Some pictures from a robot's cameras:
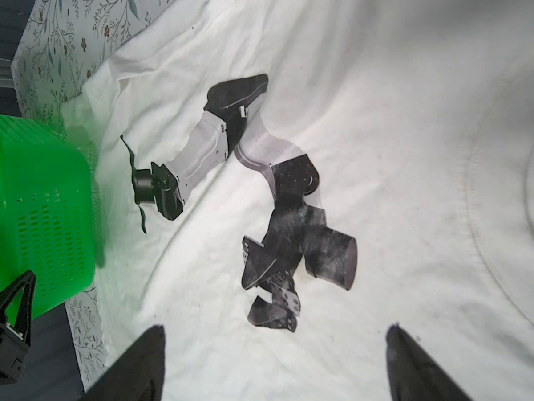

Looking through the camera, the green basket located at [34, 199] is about 0.40 m away.
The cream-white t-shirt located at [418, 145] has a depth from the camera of 0.16 m.
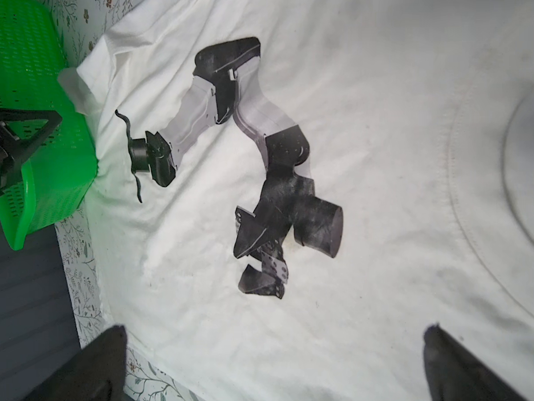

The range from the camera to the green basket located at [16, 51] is 0.41 m.
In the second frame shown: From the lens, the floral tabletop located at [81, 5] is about 0.41 m away.
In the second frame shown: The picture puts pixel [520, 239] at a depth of 0.14 m.
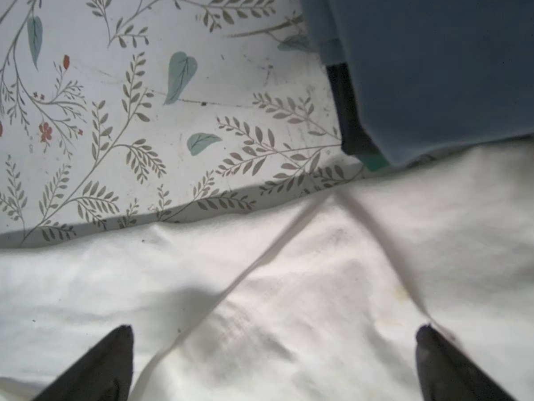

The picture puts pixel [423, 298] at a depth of 0.15 m.
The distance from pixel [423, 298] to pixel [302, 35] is 0.14 m.
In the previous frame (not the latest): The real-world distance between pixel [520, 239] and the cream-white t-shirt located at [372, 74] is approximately 0.11 m.
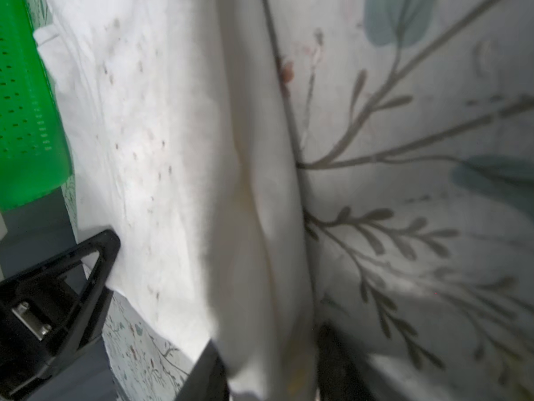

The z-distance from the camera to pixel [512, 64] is 0.05 m.
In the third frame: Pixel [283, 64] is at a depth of 0.15 m.
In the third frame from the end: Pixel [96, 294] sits 0.58 m from the camera.
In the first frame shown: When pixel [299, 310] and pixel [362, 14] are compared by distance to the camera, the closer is pixel [362, 14].
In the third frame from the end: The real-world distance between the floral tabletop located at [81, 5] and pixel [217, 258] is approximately 0.39 m.
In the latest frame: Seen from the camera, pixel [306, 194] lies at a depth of 0.09 m.
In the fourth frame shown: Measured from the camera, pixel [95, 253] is 0.24 m away.
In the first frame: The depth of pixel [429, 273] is 0.17 m.
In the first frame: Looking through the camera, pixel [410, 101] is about 0.16 m away.
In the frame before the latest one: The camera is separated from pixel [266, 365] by 0.19 m.
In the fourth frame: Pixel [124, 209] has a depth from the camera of 0.17 m.
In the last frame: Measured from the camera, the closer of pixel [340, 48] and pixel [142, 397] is pixel [340, 48].
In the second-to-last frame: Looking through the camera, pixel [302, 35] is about 0.15 m away.
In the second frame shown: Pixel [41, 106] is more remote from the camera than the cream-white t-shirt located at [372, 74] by 0.25 m.
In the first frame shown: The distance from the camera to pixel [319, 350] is 0.23 m.
